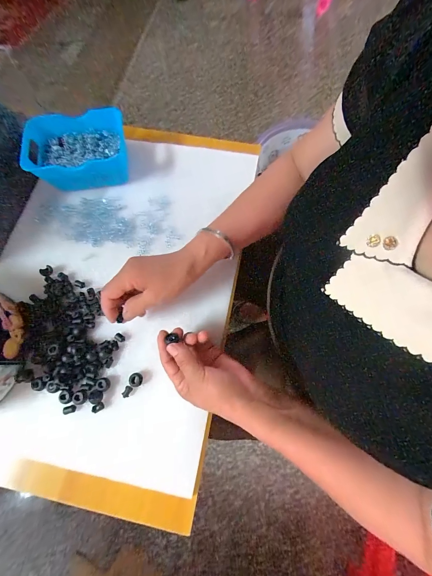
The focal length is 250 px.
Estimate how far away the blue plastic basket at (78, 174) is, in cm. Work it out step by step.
Endpoints: (20, 148), (127, 148)
True size ≈ 17.5 cm
Apparent size = 127 - 20 = 107 px
Depth = focal length × true size / apparent size = 250 × 17.5 / 107 = 40.9 cm
